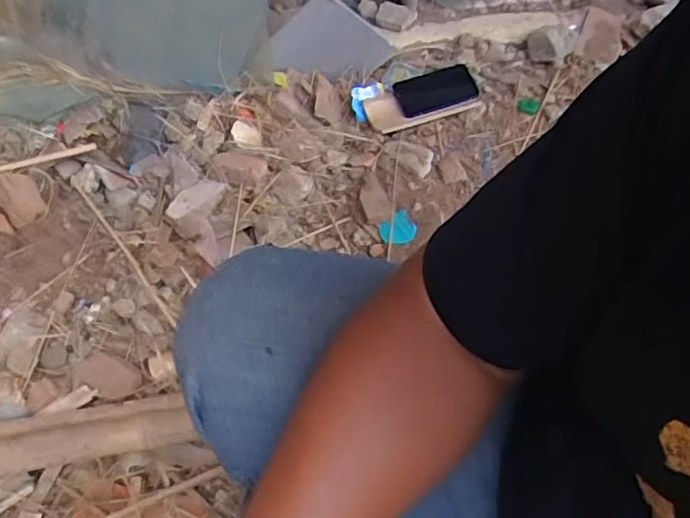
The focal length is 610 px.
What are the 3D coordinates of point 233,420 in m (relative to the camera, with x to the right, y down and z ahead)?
(-0.077, 0.112, 0.424)

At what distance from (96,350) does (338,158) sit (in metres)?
0.47

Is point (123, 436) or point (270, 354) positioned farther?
point (123, 436)

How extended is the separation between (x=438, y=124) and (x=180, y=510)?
0.72 meters

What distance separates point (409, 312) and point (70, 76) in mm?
891

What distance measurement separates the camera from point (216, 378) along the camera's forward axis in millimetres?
416

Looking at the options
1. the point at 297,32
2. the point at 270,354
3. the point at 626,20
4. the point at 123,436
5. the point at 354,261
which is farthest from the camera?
the point at 626,20

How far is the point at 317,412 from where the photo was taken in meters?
0.36

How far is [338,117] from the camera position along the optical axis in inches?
42.15

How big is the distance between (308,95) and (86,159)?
38.4 centimetres

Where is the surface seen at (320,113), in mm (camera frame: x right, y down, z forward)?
(-42, -251, 1054)

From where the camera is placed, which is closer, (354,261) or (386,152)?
(354,261)

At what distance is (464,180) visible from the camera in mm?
1004

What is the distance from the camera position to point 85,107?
1.02 meters

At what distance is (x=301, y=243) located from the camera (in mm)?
926

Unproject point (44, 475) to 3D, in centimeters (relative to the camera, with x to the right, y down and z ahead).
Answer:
(-35.6, 25.7, 72.5)

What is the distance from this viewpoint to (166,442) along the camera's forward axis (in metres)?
0.73

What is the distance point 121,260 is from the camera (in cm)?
86.8

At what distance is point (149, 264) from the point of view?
33.67 inches

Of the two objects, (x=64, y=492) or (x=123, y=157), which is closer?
(x=64, y=492)

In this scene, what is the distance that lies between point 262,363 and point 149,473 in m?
0.43

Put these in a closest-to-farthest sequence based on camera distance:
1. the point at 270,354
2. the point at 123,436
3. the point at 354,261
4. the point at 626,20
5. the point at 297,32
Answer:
the point at 270,354, the point at 354,261, the point at 123,436, the point at 297,32, the point at 626,20

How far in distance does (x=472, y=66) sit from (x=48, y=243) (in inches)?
30.34
